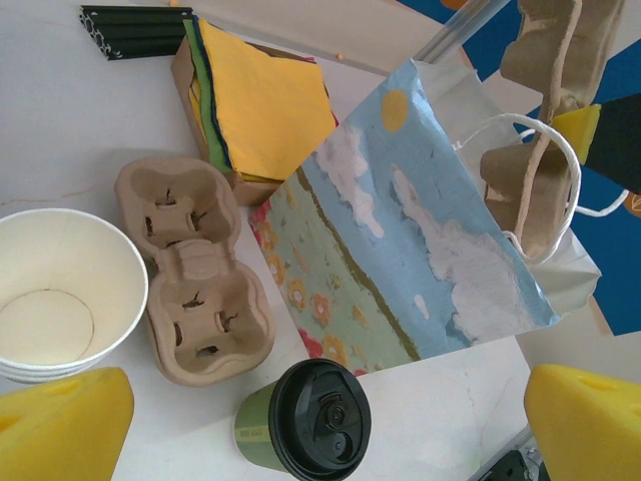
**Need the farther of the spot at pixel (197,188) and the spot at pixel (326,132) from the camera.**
spot at pixel (326,132)

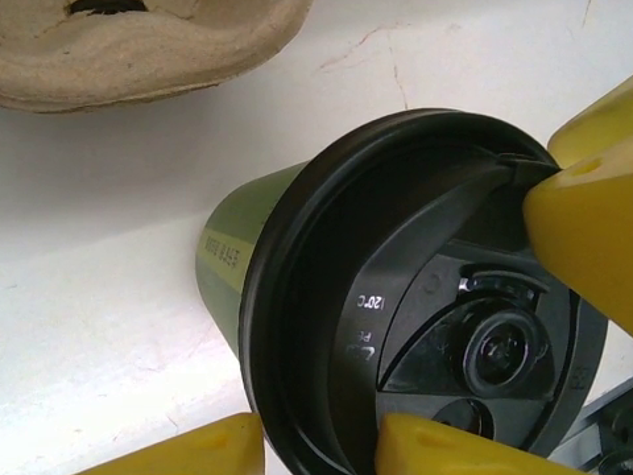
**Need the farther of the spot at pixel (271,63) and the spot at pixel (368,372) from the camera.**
spot at pixel (271,63)

